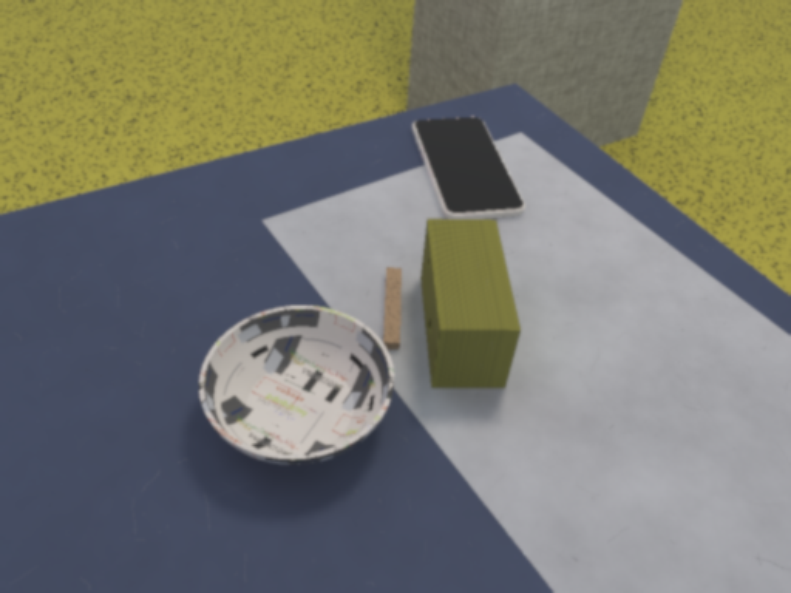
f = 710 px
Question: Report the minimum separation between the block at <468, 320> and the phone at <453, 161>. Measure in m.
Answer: Approx. 0.068 m

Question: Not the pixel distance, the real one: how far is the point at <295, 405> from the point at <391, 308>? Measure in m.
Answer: Approx. 0.105 m

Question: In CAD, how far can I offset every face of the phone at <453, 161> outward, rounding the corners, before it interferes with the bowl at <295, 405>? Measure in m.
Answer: Approx. 0.168 m

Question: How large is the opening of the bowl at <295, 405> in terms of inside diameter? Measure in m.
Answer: Approx. 0.112 m

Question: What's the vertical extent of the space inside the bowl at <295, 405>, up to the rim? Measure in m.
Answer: Approx. 0.031 m

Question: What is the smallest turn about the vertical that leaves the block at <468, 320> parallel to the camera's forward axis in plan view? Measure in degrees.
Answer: Approx. 6 deg

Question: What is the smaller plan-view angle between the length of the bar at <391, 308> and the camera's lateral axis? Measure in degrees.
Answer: Approx. 89 deg

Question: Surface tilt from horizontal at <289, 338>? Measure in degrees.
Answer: Approx. 50 deg

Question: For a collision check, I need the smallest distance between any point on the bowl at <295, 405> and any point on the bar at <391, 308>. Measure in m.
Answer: Approx. 0.025 m

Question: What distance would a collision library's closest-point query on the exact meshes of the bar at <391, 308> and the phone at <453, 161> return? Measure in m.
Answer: Approx. 0.080 m

